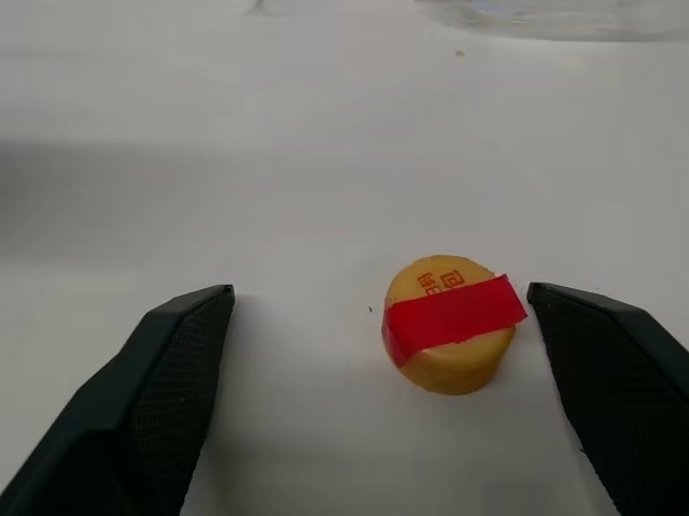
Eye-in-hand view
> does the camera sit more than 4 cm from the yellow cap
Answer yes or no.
Yes.
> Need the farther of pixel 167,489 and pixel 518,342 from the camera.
pixel 518,342
